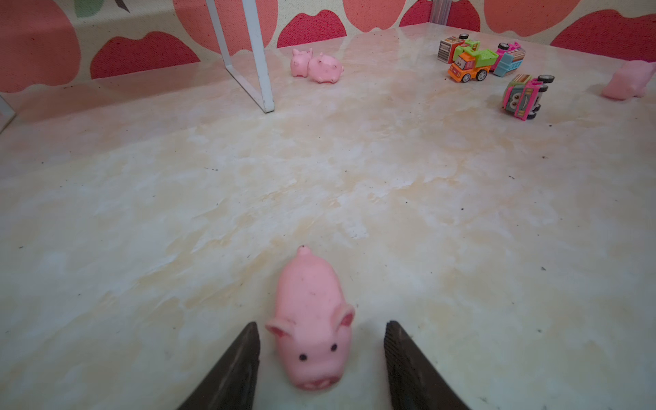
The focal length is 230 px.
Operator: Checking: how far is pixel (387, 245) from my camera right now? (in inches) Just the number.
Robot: 5.4
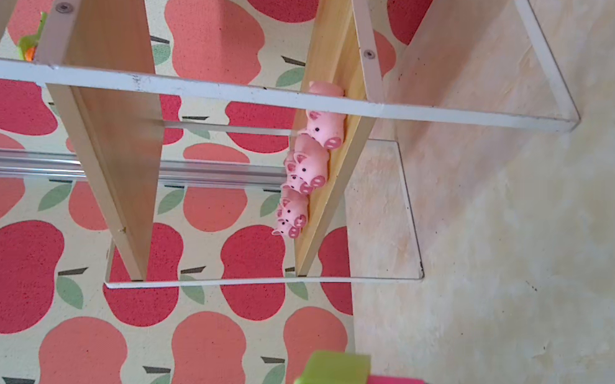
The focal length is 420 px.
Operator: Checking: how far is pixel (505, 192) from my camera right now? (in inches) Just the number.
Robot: 14.2
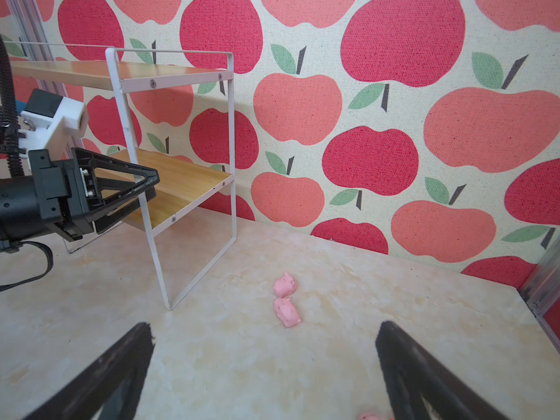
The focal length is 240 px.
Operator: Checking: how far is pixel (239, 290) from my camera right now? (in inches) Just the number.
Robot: 17.4
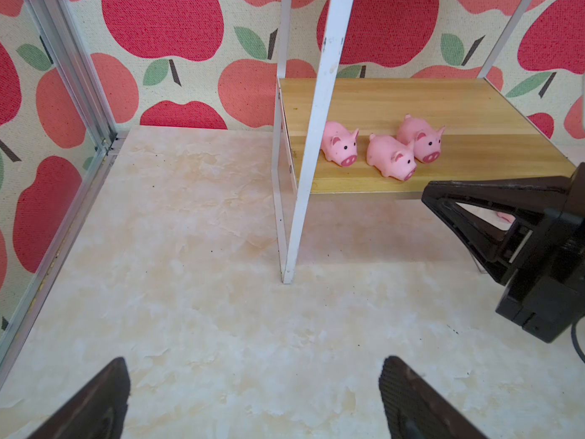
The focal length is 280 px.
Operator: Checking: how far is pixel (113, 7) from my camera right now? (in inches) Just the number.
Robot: 15.4
